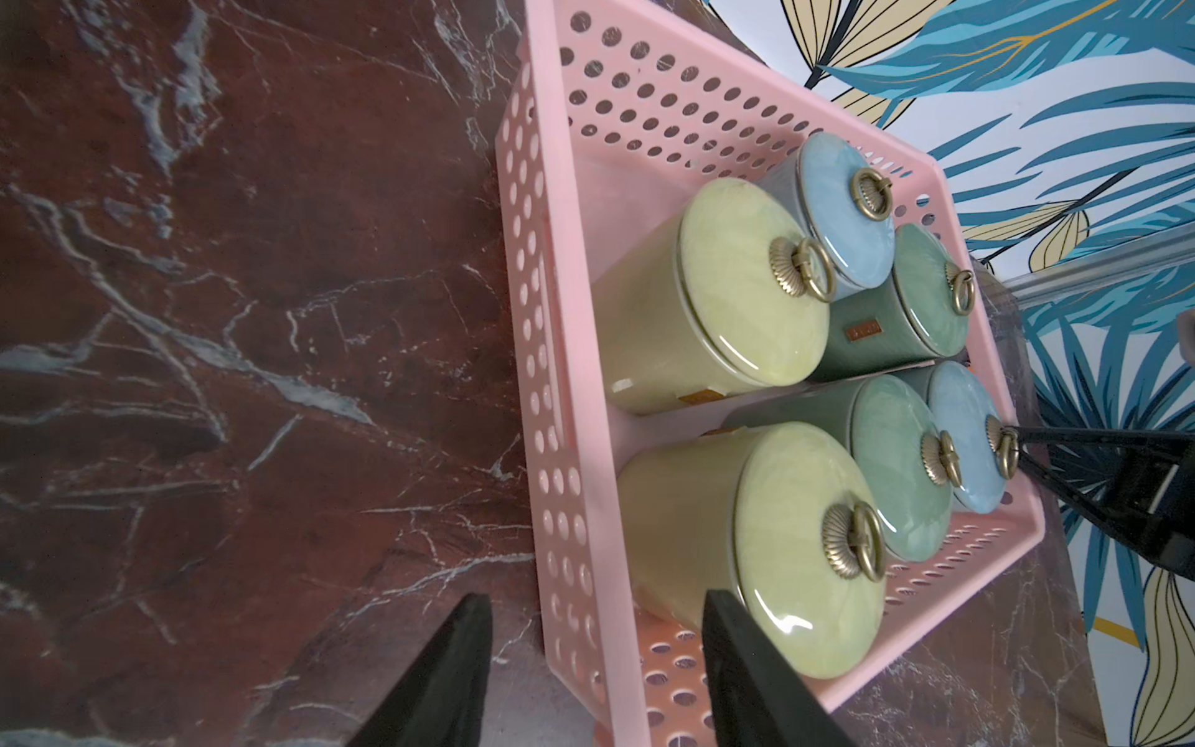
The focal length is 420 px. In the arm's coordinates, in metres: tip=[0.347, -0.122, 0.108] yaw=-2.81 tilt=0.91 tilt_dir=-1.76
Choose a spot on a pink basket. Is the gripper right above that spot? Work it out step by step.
Pink basket: pixel (641, 110)
Spot straight below the gripper: (472, 562)
Offset right in the picture ≈ 0.055 m
Offset up in the picture ≈ 0.203 m
Picture right, in the arm's axes = (cos(yaw), sin(yaw)) = (cos(-2.81), sin(-2.81)) = (-0.946, -0.326)
Picture up, in the arm's axes = (-sin(yaw), cos(yaw)) = (0.326, -0.946)
Move = offset right · picture right + offset up · picture up = 0.055 · (-0.946, -0.326) + 0.203 · (0.326, -0.946) = (0.014, -0.210) m
New position = tip + move = (0.347, -0.122) + (0.014, -0.210) = (0.361, -0.332) m
Distance to move = √(0.014² + (-0.210)²) = 0.210 m
Lined up (within 0.02 m)? 0.210 ≥ 0.02, so no
